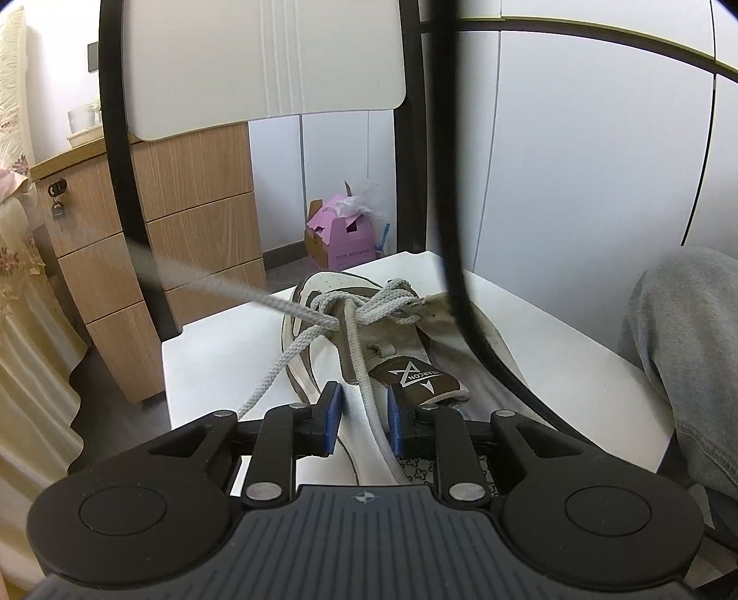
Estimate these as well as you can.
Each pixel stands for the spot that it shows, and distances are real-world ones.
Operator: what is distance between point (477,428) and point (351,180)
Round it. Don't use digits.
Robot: ninety centimetres
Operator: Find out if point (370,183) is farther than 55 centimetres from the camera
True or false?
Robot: true
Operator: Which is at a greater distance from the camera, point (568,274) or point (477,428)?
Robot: point (568,274)
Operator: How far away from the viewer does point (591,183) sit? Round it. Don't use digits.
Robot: forty-one centimetres
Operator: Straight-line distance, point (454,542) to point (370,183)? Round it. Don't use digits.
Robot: eighty centimetres
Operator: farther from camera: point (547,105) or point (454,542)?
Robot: point (547,105)
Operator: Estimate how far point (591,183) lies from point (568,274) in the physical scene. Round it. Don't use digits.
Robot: sixteen centimetres
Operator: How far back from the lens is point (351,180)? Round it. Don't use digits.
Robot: ninety centimetres
